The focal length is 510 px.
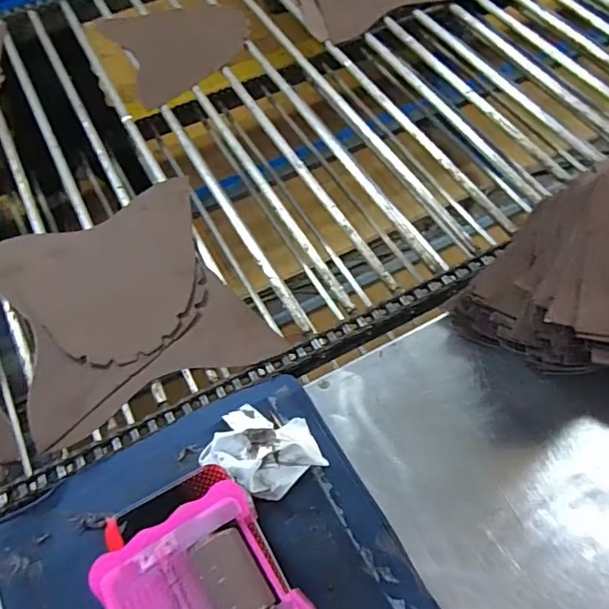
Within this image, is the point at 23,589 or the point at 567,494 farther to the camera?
the point at 567,494

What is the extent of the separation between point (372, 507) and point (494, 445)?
0.13 m

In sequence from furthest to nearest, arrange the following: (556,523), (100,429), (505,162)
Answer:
(505,162)
(100,429)
(556,523)

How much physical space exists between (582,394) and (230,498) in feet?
1.19

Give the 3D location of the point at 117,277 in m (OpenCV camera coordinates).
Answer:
(-0.231, -0.031, 0.612)

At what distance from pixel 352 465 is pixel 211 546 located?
188 millimetres

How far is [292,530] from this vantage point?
1.390 ft

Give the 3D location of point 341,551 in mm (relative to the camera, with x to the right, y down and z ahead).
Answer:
(29, 208, 421)

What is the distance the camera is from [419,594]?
409mm

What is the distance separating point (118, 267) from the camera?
0.62 m

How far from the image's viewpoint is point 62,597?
0.39 meters

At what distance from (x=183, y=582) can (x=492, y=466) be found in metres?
0.30

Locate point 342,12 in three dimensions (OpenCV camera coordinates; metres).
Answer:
(0.059, -0.477, 0.864)

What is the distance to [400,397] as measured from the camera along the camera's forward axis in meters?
0.51

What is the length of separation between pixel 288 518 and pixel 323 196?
15.80 inches

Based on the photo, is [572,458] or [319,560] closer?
[319,560]

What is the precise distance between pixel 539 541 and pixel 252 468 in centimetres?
25.2

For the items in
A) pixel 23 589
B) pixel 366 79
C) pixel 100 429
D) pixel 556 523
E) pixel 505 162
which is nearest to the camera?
pixel 23 589

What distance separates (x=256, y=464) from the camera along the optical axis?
1.389 feet

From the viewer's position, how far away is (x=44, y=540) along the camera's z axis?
1.368 feet

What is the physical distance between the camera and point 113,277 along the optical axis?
609 mm

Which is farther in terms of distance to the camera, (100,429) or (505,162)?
(505,162)

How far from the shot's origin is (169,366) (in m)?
0.54
